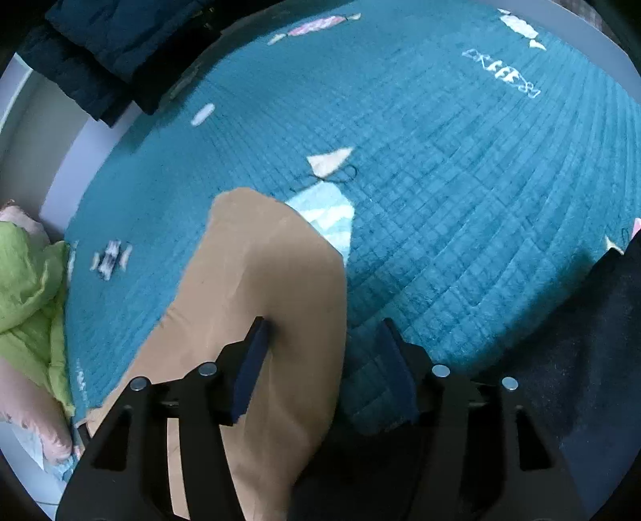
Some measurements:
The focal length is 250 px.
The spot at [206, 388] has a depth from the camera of 6.5 cm.
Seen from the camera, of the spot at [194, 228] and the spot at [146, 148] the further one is the spot at [146, 148].
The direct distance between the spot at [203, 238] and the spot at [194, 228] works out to 2.6 cm.
